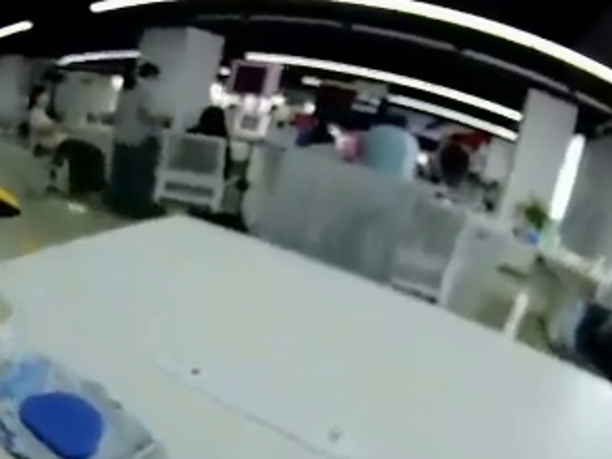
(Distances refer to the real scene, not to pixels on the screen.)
Quick check: how far is the spot at pixel (130, 126) from the spot at pixel (109, 150)?
0.47 m
How far back from the lens is the spot at pixel (109, 150)?
3.71 m
How far is the spot at pixel (483, 165) from me, looking through this camera?
5.52 m
Next, the distance between the spot at pixel (554, 427) and the spot at pixel (483, 165).
5.55 m
